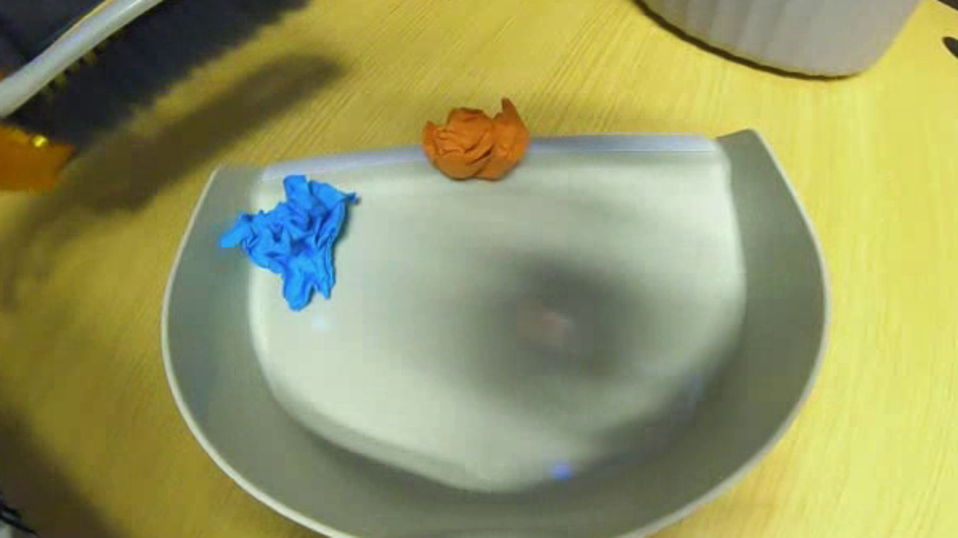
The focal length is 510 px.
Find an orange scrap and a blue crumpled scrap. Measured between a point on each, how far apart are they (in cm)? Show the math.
Orange scrap: pixel (474, 142), depth ≈ 16.5 cm
Blue crumpled scrap: pixel (292, 233), depth ≈ 16.3 cm
Offset across the image ≈ 7.0 cm
Depth offset = 16.5 - 16.3 = 0.2 cm
Total distance = √(offset across the image² + depth offset²) = √(7.0² + 0.2²) = 7.0 cm
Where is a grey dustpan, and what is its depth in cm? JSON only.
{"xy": [507, 350], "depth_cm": 15.4}
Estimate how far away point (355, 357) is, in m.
0.158
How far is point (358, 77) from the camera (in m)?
0.255
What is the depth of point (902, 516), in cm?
13.3
